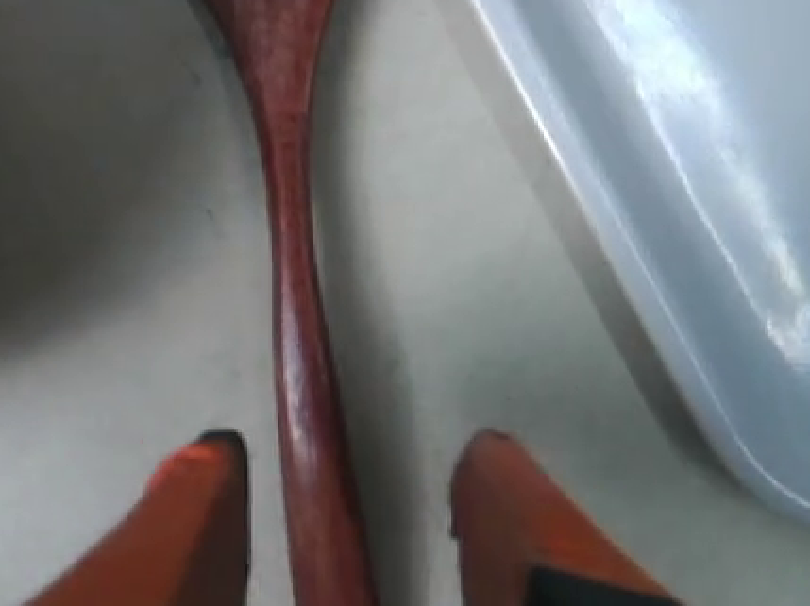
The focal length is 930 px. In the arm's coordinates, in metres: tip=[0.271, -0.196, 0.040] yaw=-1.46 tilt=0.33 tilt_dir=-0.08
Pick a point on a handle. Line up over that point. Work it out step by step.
Handle: pixel (327, 546)
Going straight down, the gripper lands at: (348, 434)
Gap right in the picture ≈ -0.004 m
Gap up in the picture ≈ -0.018 m
Picture right, in the arm's axes = (cos(yaw), sin(yaw)) = (cos(-1.46), sin(-1.46)) = (0.111, -0.994)
Picture up, in the arm's axes = (-sin(yaw), cos(yaw)) = (0.994, 0.111)
Move = gap right × picture right + gap up × picture up = -0.004 × (0.111, -0.994) + (-0.018) × (0.994, 0.111) = (-0.018, 0.002) m
New position = tip + move = (0.271, -0.196) + (-0.018, 0.002) = (0.253, -0.194) m
Length of the move = √((-0.018)² + 0.002²) = 0.018 m
Lined up before the move (within 0.02 m)? 0.018 < 0.02, so yes
